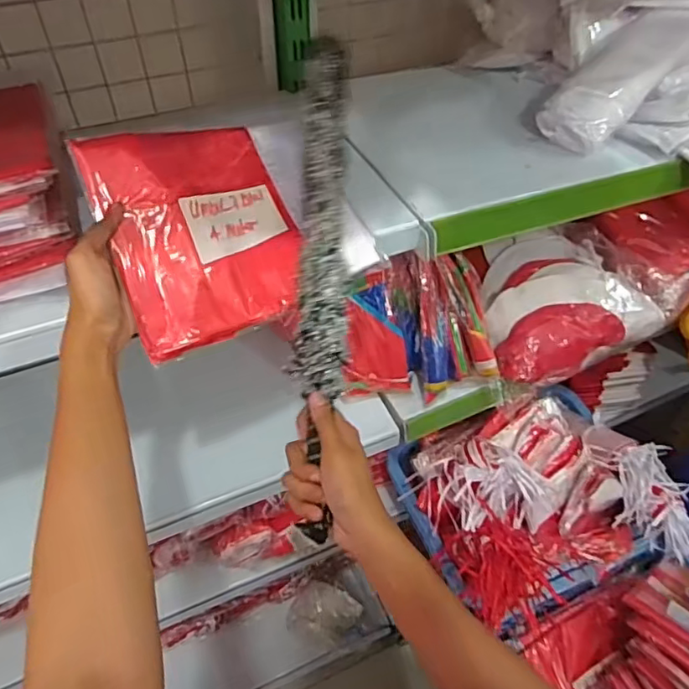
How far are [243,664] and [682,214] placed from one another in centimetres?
123.4

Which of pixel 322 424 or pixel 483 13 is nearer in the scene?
pixel 322 424

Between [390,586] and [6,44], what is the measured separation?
702 mm

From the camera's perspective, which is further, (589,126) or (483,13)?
(483,13)

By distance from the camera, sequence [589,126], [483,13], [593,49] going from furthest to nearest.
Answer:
[483,13]
[593,49]
[589,126]

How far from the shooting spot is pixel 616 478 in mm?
919

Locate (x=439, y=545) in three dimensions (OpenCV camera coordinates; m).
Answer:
(0.152, 0.320, 0.912)

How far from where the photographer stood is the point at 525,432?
954 mm

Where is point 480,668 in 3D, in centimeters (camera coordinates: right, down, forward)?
(10.0, 23.9, 42.2)

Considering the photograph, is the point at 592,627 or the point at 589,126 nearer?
the point at 589,126

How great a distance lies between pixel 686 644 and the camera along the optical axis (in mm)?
751

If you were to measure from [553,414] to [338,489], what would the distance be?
0.640 meters

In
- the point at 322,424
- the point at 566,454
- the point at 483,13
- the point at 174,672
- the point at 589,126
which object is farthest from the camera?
the point at 174,672

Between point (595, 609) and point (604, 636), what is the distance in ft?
0.123

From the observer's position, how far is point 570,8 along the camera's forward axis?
0.730 meters

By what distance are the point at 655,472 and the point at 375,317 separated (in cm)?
52.8

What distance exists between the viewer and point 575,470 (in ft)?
2.996

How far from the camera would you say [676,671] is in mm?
732

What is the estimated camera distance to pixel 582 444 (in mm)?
957

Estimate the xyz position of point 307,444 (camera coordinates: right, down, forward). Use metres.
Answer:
(-0.032, 0.086, 0.494)

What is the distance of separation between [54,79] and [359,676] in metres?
1.304

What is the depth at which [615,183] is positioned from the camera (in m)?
0.690

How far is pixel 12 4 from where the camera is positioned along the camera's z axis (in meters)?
0.626
